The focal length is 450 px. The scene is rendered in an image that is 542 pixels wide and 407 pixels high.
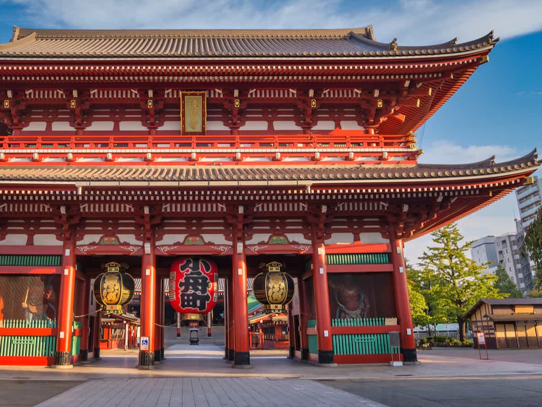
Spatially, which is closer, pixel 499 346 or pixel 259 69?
pixel 259 69

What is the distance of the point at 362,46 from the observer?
22.1 metres

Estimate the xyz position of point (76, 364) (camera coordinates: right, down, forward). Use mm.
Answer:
(-7091, 5872, 15552)

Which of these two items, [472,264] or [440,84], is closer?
[440,84]

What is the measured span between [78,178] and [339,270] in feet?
30.4

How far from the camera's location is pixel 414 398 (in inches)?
374

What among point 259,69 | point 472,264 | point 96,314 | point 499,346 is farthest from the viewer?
point 472,264

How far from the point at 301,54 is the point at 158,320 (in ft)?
39.5

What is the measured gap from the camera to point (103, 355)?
2436 centimetres

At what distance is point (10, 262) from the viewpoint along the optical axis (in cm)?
1445

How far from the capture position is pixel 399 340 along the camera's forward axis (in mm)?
16050

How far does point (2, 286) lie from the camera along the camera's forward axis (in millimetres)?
14320

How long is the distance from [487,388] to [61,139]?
48.9 ft

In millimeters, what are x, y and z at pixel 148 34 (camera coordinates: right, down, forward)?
(-6669, -9154, 23750)

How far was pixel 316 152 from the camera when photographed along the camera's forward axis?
16.8m

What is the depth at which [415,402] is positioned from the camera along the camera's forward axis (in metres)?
9.01

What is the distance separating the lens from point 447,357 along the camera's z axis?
857 inches

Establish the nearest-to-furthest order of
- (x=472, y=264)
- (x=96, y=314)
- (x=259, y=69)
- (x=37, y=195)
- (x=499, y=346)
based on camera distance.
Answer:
(x=37, y=195) → (x=259, y=69) → (x=96, y=314) → (x=499, y=346) → (x=472, y=264)

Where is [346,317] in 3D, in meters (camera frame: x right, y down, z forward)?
(2.49, 3.89, 16.13)

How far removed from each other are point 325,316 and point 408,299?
284cm

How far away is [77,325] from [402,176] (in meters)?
12.4

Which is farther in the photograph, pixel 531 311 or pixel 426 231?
pixel 531 311

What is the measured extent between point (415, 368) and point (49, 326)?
11847 millimetres
